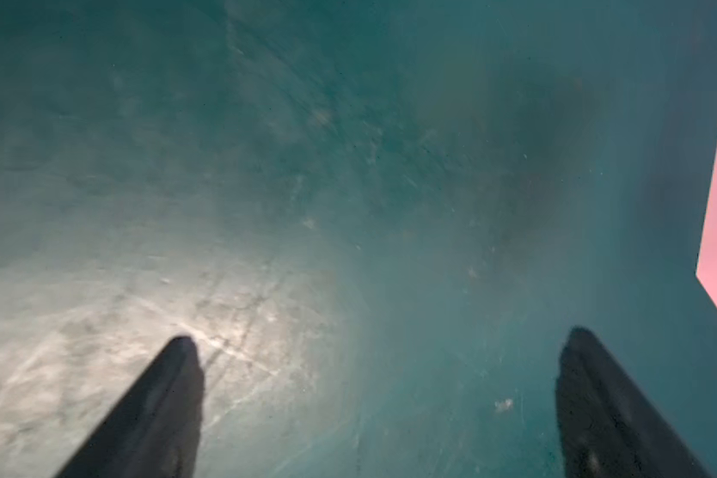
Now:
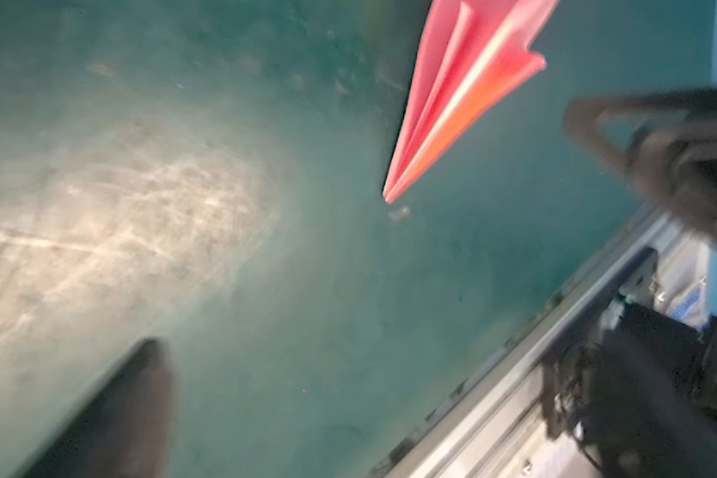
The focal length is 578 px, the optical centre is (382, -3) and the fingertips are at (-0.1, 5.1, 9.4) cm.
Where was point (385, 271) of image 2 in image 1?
[483, 462]
